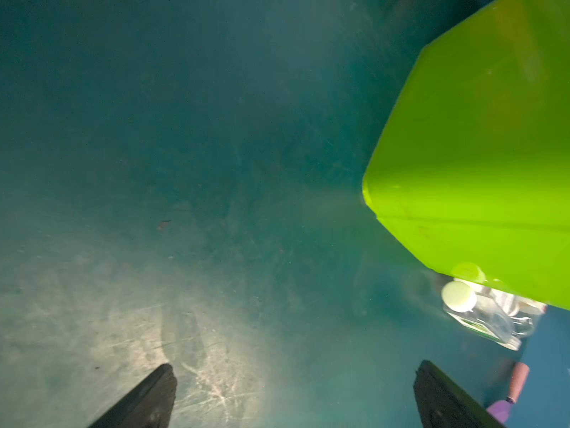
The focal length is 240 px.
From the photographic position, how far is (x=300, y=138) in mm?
240

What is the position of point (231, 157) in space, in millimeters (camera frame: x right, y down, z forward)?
(-45, -43, 210)

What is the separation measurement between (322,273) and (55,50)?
0.257 metres

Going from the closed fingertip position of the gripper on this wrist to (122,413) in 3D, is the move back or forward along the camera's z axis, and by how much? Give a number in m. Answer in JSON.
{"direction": "back", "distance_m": 0.019}

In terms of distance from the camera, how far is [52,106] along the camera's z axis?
6.26 inches

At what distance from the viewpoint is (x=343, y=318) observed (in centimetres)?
27.6

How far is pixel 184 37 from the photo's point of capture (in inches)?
7.55

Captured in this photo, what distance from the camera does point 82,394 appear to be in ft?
0.542

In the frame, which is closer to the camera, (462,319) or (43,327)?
(43,327)

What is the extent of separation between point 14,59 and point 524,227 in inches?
13.48

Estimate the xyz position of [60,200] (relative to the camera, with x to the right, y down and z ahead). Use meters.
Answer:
(-0.143, -0.007, 0.160)

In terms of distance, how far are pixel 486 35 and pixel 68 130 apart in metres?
0.349

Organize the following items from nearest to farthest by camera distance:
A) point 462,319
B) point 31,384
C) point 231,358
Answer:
point 31,384
point 231,358
point 462,319

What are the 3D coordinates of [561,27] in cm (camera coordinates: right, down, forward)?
(19.7, -12.4, 17.5)

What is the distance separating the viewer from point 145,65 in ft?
0.593

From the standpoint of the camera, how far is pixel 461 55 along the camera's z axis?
0.246m

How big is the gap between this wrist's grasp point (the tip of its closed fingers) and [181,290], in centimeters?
13.6

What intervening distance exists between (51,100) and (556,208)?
31.9cm

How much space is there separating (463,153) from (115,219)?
0.879 feet

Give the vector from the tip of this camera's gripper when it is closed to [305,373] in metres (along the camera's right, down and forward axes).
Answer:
(0.020, 0.108, 0.164)

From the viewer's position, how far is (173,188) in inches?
7.48

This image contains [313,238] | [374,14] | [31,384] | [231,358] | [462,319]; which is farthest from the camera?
[462,319]

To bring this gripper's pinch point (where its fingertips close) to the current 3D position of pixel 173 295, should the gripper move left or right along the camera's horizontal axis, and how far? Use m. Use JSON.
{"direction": "left", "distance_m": 0.092}

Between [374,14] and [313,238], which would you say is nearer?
[313,238]

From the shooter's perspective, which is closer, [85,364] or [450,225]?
[85,364]

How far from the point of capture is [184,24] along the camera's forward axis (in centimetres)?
19.2

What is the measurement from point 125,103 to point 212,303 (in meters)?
0.153
